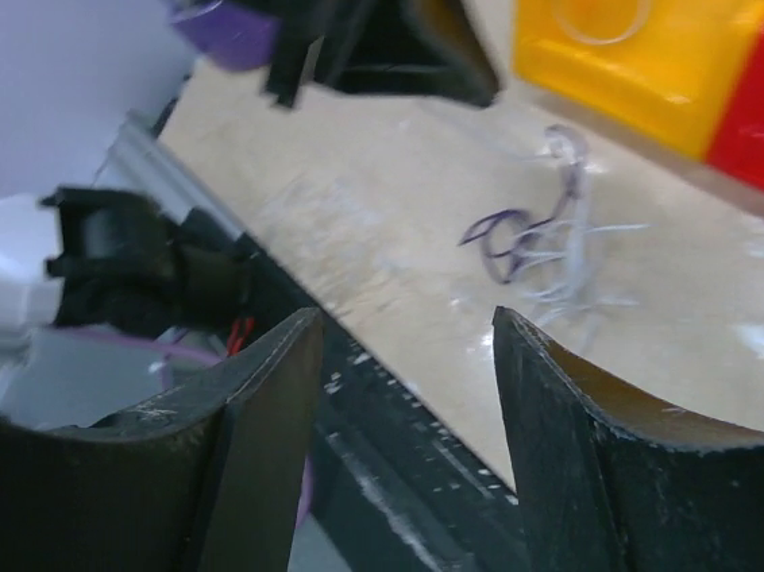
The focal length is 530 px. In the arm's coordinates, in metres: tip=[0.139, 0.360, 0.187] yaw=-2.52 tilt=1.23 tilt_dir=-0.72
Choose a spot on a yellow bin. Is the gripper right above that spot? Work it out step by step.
Yellow bin: pixel (640, 18)
Going straight down, the gripper lands at: (581, 365)
Offset right in the image ≈ 0.056 m
Offset up in the image ≈ 0.192 m
Image right, in the arm's axes = (cos(yaw), sin(yaw)) = (cos(-2.52), sin(-2.52)) = (-0.813, -0.582)
Image up, in the arm's axes = (-sin(yaw), cos(yaw)) = (0.582, -0.813)
Move = offset right · image right + offset up · image up = 0.056 · (-0.813, -0.582) + 0.192 · (0.582, -0.813) = (0.066, -0.189) m
Goal = tip + move = (0.139, 0.360) + (0.066, -0.189) = (0.205, 0.171) m
Distance to move = √(0.066² + (-0.189)²) = 0.200 m
Lined up (within 0.02 m)? 0.200 ≥ 0.02, so no
